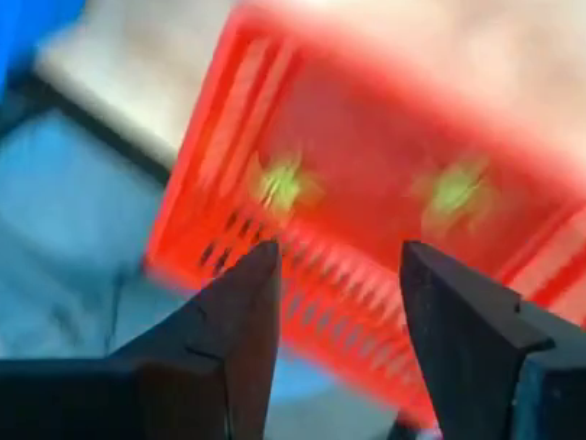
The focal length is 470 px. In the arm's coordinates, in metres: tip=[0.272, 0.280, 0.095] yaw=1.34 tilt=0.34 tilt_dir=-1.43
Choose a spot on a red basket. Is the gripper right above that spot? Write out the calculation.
Red basket: pixel (525, 209)
Going straight down, the gripper lands at: (404, 118)
Gap right in the picture ≈ 0.053 m
Gap up in the picture ≈ -0.034 m
Picture right, in the arm's axes = (cos(yaw), sin(yaw)) = (cos(1.34), sin(1.34)) = (0.229, 0.973)
Picture up, in the arm's axes = (-sin(yaw), cos(yaw)) = (-0.973, 0.229)
Move = gap right * picture right + gap up * picture up = 0.053 * (0.229, 0.973) + (-0.034) * (-0.973, 0.229) = (0.045, 0.044) m
Goal = tip + move = (0.272, 0.280) + (0.045, 0.044) = (0.317, 0.324) m
Length of the move = sqrt(0.045^2 + 0.044^2) = 0.063 m
Lined up (within 0.02 m)? 0.063 >= 0.02, so no
